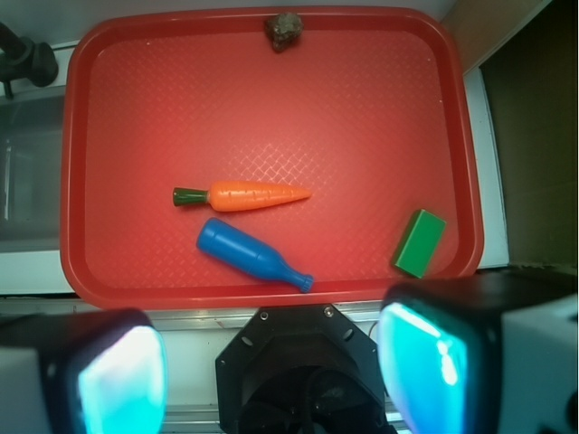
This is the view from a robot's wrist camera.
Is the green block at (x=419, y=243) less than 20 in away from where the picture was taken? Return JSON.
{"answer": true}

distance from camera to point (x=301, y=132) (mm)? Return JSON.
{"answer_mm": 310}

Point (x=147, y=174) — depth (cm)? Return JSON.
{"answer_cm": 30.7}

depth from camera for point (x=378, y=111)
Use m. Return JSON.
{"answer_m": 0.313}

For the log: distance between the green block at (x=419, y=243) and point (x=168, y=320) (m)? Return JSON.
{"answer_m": 0.260}

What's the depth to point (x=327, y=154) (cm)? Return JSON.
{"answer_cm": 30.8}

